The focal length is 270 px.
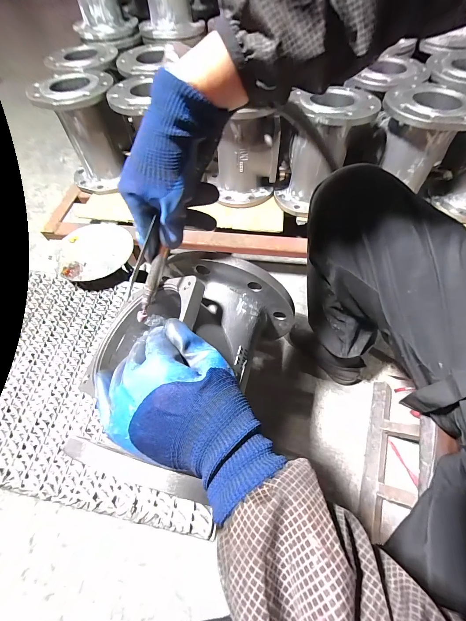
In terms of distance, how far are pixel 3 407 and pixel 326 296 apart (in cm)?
58.4

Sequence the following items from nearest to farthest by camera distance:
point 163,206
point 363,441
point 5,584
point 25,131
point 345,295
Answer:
point 163,206 < point 345,295 < point 5,584 < point 363,441 < point 25,131

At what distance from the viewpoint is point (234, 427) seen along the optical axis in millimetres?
191

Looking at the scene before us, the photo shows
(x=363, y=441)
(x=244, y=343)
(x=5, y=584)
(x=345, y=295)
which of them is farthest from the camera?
(x=363, y=441)

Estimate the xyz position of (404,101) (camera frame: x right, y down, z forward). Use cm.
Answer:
(38.5, -47.0, 60.7)

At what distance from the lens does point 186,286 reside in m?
0.298

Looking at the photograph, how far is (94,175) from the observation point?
82.8 centimetres

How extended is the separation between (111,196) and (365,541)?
37.49 inches

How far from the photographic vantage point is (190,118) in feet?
0.706

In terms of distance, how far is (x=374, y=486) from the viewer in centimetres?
51.7

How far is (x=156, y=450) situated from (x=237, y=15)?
1.026ft

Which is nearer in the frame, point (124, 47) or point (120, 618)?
point (120, 618)

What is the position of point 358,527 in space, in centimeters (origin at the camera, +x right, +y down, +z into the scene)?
(7.9, 13.6, 16.9)

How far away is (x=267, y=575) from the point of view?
0.455 feet

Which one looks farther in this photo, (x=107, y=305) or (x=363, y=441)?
(x=363, y=441)

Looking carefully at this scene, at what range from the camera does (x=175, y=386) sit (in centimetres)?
19.2

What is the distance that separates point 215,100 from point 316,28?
8.2 centimetres

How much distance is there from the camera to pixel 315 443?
59.0 cm

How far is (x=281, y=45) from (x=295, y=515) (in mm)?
292

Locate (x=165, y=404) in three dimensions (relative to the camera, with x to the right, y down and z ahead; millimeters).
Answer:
(-47, 66, 191)

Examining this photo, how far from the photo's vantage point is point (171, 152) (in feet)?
0.739

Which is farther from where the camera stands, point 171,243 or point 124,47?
point 124,47

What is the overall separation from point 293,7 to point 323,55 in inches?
1.37
